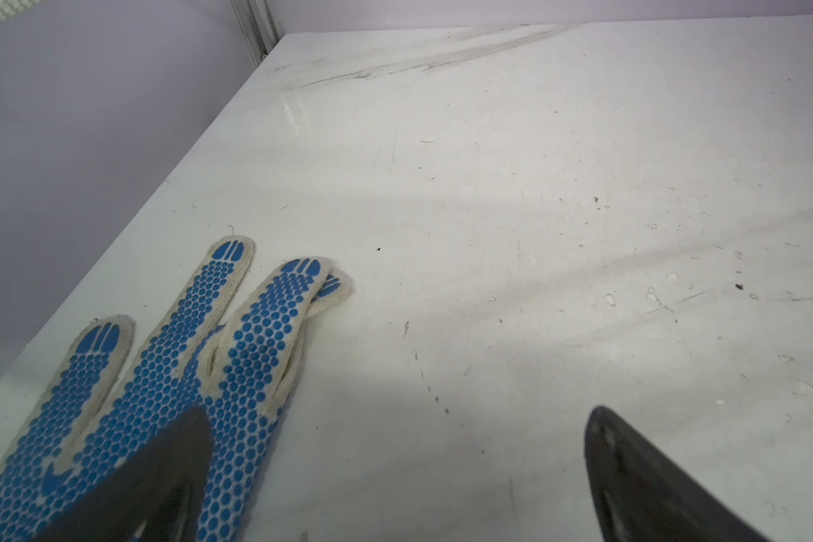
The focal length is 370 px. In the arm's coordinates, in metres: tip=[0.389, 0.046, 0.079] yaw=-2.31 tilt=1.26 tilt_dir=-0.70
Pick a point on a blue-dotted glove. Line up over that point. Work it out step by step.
Blue-dotted glove: pixel (152, 384)
Going straight down, the gripper lands at: (420, 492)
Offset right in the picture ≈ -0.121 m
Offset up in the picture ≈ 0.042 m
Picture right, in the arm's axes = (cos(yaw), sin(yaw)) = (cos(-2.31), sin(-2.31)) = (-0.674, -0.739)
Picture up, in the arm's axes = (-sin(yaw), cos(yaw)) = (0.739, -0.674)
Move = offset right · picture right + offset up · picture up = -0.121 · (-0.674, -0.739) + 0.042 · (0.739, -0.674) = (0.113, 0.061) m
Target = tip + move = (0.389, 0.046) + (0.113, 0.061) = (0.502, 0.107) m
Distance to move = √(0.113² + 0.061²) = 0.128 m
Lined up before moving (within 0.02 m)? 0.128 ≥ 0.02, so no
